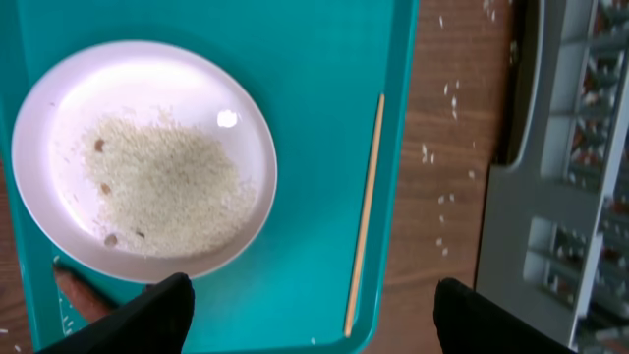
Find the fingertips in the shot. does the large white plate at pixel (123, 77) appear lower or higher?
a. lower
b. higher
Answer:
b.
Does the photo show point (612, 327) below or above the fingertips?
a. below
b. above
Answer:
a.
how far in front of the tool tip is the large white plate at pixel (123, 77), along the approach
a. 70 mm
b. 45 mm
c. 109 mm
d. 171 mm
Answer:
d.
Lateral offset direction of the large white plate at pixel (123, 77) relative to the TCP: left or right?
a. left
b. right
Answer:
a.
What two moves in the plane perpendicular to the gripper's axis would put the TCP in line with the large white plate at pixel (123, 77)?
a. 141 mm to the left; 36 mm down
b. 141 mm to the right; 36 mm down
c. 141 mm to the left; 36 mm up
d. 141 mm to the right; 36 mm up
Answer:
c.
